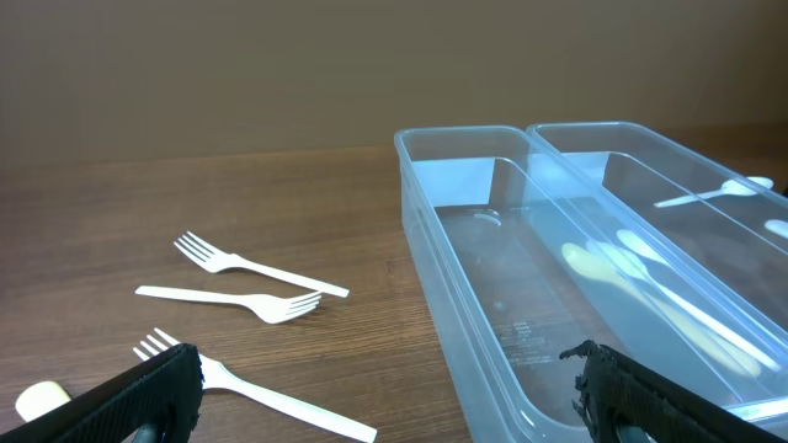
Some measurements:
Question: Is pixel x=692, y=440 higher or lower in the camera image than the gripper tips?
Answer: Lower.

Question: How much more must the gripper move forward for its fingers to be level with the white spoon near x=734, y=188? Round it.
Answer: 9 inches.

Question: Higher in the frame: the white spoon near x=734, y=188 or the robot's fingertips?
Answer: The white spoon near x=734, y=188.

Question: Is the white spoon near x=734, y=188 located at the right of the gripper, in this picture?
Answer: Yes.

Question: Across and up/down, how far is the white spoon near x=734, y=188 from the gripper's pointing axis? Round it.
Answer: 11 inches to the right, 2 inches down.

